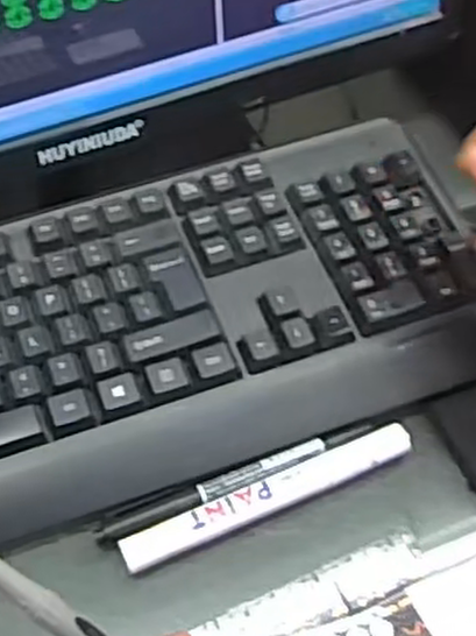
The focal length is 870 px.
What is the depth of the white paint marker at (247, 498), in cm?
40.3
